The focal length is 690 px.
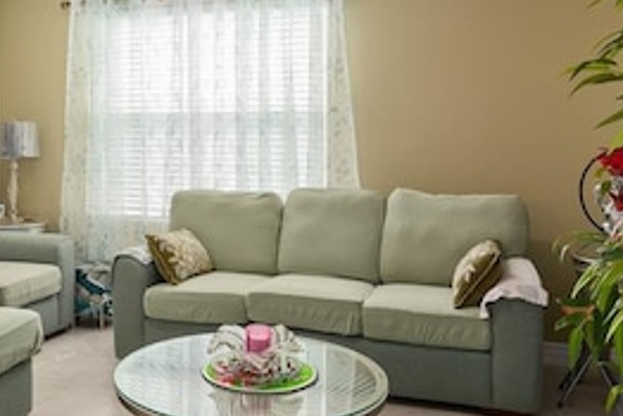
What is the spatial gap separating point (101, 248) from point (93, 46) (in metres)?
1.42

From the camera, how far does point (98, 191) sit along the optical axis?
4.76 m

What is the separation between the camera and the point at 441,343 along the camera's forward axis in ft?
11.1

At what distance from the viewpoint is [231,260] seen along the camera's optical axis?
419 centimetres

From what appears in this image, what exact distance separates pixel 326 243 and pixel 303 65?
1.16m

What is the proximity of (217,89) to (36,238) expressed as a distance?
5.05 feet

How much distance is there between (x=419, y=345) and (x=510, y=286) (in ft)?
1.62

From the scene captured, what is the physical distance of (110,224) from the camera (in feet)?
15.6

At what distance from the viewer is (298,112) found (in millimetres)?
4433

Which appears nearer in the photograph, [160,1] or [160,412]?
[160,412]

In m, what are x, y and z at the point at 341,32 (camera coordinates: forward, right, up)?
(4.31, 0.16, 1.10)

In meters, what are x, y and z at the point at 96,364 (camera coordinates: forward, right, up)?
(3.88, -1.23, -0.88)

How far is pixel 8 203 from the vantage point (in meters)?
4.96

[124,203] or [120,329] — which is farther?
[124,203]

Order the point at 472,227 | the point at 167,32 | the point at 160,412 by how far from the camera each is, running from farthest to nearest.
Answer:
the point at 167,32 > the point at 472,227 > the point at 160,412

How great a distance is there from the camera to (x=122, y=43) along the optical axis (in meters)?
4.62

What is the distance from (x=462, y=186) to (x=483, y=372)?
1.29m

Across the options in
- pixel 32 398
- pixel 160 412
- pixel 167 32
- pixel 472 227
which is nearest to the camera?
pixel 160 412

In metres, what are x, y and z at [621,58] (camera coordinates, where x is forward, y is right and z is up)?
(4.02, 1.67, 0.84)

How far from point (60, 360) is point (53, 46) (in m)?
2.29

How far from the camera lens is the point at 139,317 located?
385 centimetres

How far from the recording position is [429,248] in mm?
3893

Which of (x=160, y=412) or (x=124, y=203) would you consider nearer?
(x=160, y=412)
